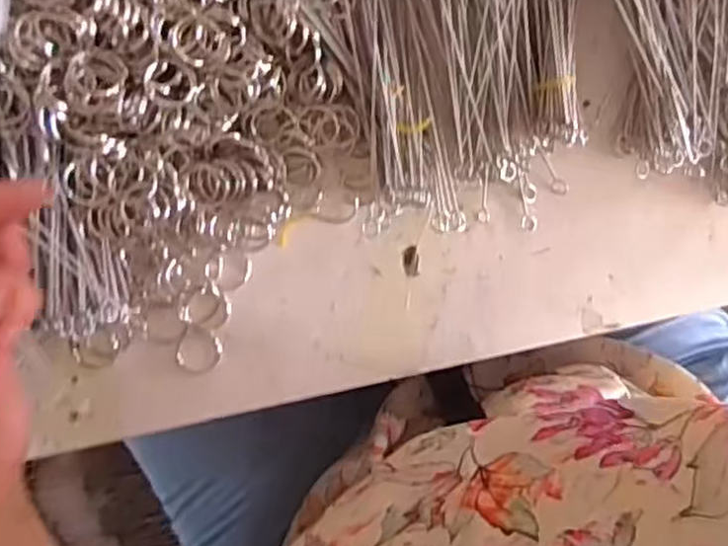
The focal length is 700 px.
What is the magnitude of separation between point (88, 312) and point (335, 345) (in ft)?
0.440

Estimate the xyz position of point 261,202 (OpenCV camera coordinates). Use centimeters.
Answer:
(-5.7, -4.1, 40.7)

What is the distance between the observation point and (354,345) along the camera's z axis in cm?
42.4

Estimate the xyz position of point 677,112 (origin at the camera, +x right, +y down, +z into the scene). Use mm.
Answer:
(185, -95, 387)

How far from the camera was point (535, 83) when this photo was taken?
38.6 centimetres

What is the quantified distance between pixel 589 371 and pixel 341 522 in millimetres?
190

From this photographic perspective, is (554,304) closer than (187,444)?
Yes

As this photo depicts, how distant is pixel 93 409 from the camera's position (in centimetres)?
43.0

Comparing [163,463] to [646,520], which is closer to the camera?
[646,520]

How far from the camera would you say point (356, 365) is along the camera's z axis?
0.424 m

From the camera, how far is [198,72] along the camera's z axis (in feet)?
1.266

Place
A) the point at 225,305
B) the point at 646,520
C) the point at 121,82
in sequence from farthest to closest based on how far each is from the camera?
the point at 225,305, the point at 121,82, the point at 646,520

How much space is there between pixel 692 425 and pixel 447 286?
0.184 metres

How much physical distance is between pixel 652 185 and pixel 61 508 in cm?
79.9

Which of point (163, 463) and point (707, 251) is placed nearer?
point (707, 251)

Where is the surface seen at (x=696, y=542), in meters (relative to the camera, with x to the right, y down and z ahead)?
(0.113, 0.091, 0.231)

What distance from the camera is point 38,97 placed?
1.226 feet

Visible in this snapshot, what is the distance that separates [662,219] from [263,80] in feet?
0.835

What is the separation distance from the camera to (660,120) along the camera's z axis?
390mm

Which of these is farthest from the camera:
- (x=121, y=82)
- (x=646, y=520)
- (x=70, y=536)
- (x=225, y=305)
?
(x=70, y=536)

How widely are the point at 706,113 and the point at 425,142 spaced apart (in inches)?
6.66

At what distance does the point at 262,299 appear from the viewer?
0.423 metres

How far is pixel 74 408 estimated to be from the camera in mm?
430
